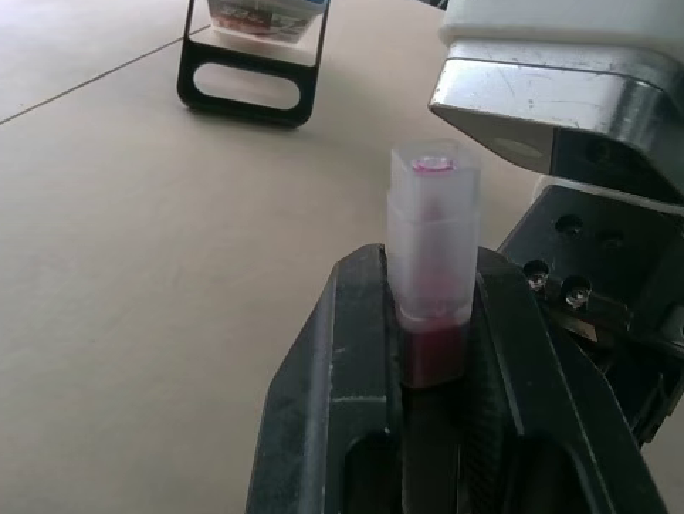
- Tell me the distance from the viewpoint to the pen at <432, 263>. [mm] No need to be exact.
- about 68mm
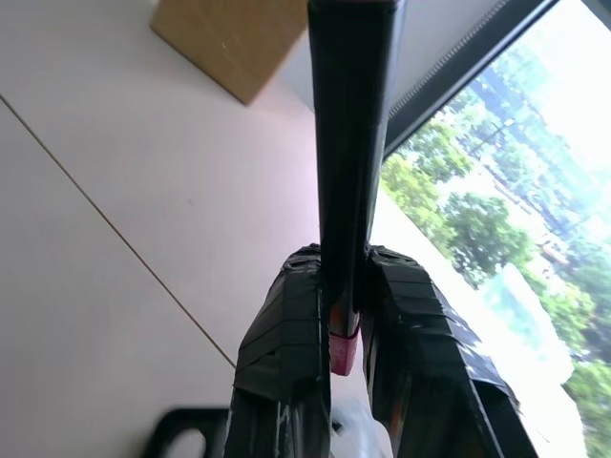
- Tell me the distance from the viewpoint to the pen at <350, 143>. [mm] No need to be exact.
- about 61mm
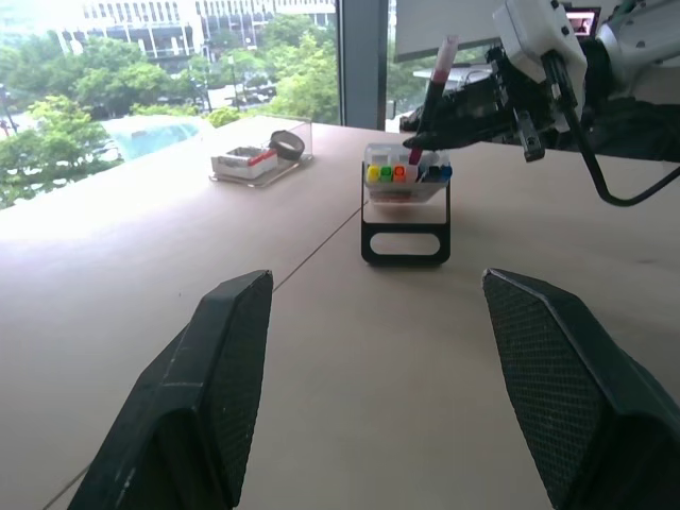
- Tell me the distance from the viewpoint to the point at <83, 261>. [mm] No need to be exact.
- about 398mm
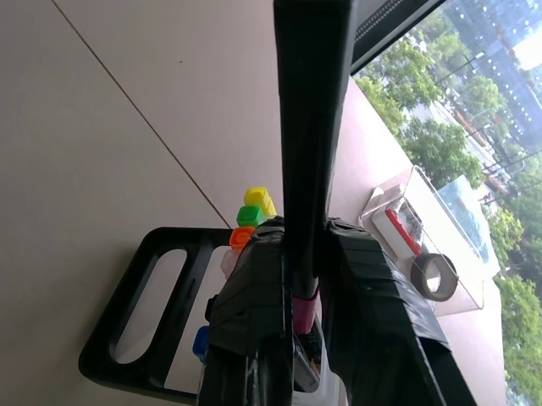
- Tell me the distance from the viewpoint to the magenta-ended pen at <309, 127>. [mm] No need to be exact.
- about 60mm
